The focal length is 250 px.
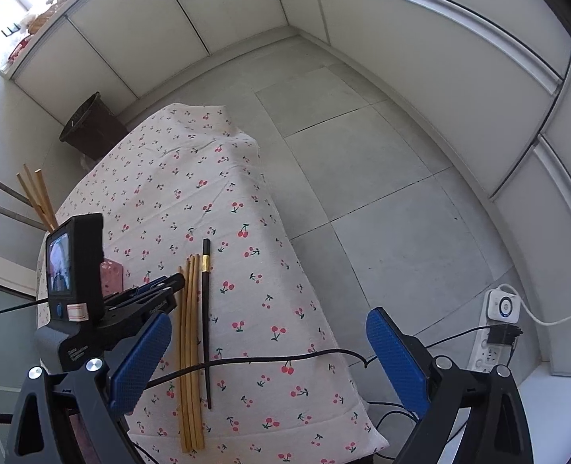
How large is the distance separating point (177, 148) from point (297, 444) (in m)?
0.44

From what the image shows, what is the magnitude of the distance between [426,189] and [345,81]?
48.7cm

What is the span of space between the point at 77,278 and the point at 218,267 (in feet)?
0.54

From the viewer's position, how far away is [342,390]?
7.78 inches

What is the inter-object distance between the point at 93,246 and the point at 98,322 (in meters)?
0.06

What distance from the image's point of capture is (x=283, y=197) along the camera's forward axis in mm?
601

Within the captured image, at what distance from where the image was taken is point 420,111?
49.7cm

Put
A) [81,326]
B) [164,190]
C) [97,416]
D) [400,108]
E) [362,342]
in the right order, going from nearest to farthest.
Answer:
[97,416] < [81,326] < [164,190] < [362,342] < [400,108]

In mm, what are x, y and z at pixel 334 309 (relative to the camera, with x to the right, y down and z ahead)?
(101, 156, 475)

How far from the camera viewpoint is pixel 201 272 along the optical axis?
0.28 m

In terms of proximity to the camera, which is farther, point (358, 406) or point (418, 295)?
point (418, 295)

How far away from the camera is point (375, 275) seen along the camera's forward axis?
1.575 ft

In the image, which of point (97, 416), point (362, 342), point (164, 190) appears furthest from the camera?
point (362, 342)

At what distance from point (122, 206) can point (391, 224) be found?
53.7 centimetres

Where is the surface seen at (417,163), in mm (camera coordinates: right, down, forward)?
(341, -179, 549)

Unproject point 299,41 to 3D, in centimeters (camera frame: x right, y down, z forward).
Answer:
(8.6, -92.7, 92.6)

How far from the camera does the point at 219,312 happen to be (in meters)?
0.25

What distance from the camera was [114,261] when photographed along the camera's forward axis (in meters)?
0.32

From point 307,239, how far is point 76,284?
1.537 feet

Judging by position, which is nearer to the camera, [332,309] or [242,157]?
[242,157]

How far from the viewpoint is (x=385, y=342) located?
0.292 ft

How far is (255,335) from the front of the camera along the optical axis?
23.1 centimetres

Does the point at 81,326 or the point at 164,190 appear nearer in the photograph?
the point at 81,326
